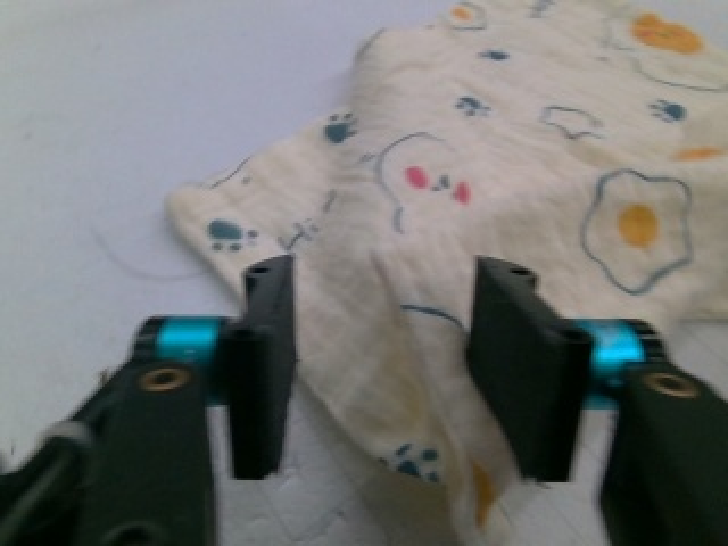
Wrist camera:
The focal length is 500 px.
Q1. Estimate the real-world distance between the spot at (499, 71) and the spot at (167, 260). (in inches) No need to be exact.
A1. 7 in.

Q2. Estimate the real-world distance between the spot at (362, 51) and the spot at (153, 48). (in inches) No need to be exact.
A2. 4 in.

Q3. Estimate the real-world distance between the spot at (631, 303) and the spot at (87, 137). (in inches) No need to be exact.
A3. 8 in.

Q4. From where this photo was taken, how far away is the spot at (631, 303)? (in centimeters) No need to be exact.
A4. 16 cm.

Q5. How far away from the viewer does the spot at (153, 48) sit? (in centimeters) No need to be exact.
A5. 23 cm.

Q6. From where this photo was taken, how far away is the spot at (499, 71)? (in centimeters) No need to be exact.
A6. 24 cm.

